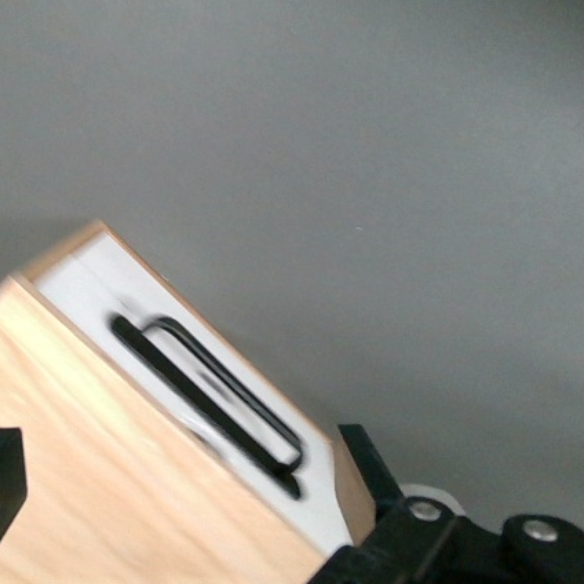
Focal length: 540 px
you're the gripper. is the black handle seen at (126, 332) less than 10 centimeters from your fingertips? No
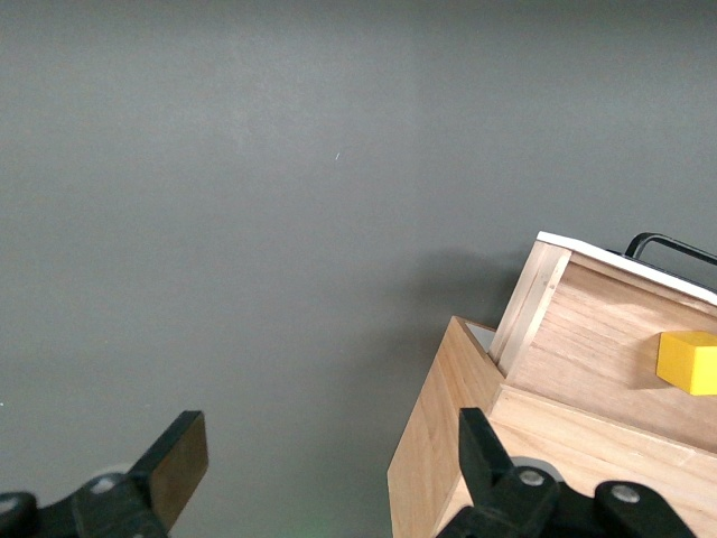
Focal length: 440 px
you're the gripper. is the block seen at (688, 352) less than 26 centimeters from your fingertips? No
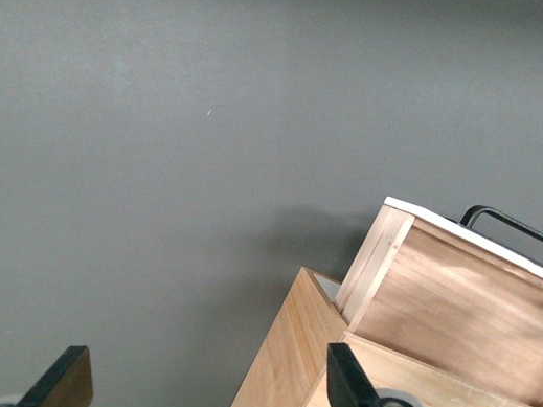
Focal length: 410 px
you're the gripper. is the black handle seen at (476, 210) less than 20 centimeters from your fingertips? No
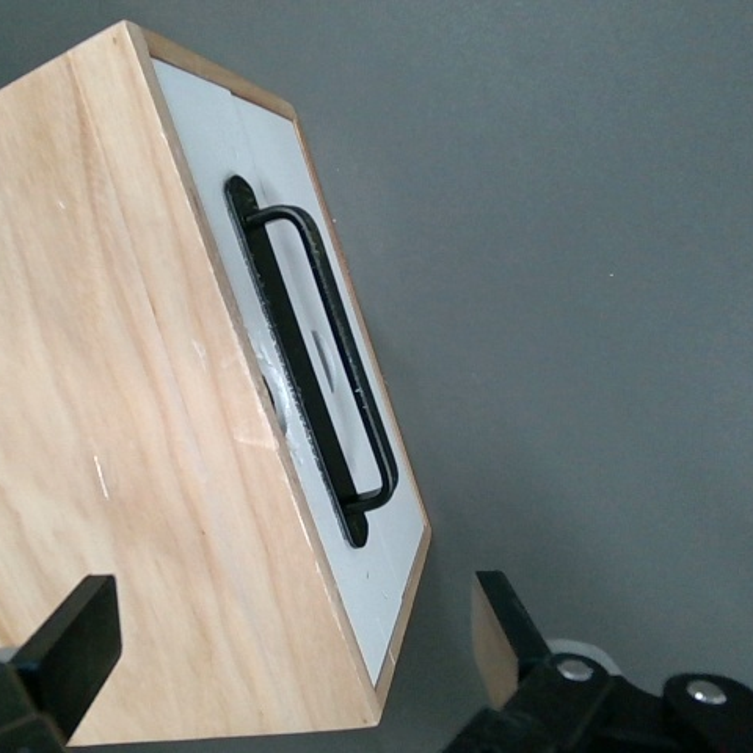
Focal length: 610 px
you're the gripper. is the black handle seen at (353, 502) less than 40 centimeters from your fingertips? Yes
